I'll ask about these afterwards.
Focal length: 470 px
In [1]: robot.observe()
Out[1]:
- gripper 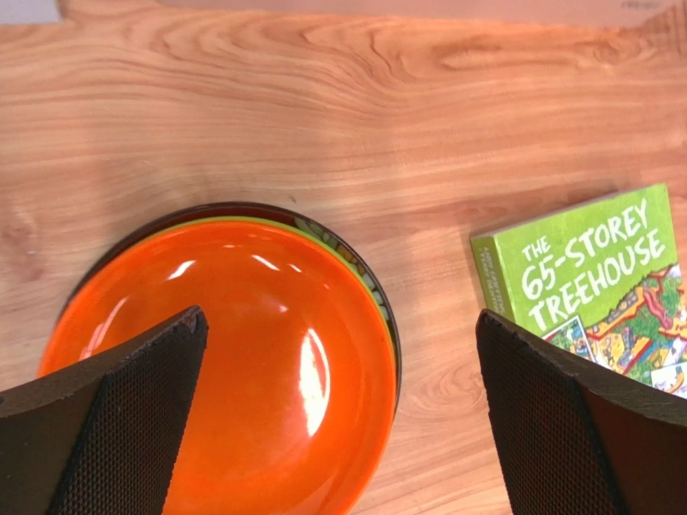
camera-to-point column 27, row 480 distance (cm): 6.5
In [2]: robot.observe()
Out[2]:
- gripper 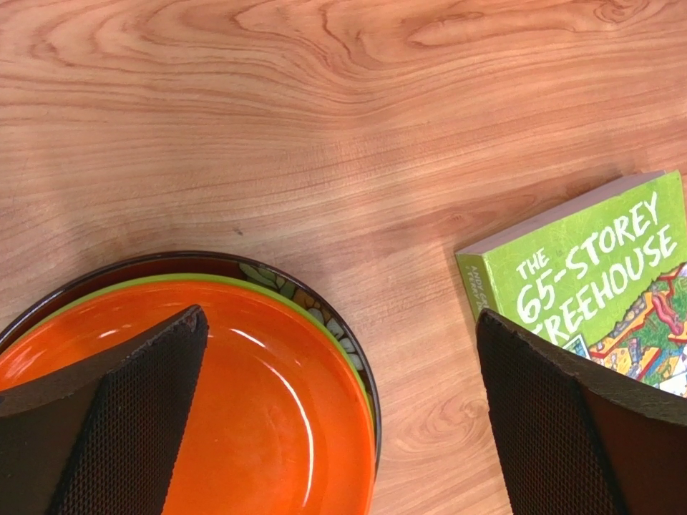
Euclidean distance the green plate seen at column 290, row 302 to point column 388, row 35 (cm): 13.6
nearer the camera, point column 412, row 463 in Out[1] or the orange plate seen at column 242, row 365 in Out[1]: orange plate seen at column 242, row 365 in Out[1]
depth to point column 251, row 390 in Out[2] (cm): 18.9
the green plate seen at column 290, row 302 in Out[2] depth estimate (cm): 17.9
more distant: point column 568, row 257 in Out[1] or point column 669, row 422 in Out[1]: point column 568, row 257 in Out[1]
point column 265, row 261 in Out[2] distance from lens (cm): 20.2
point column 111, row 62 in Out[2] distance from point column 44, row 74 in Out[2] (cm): 2.4
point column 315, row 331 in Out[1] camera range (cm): 22.9
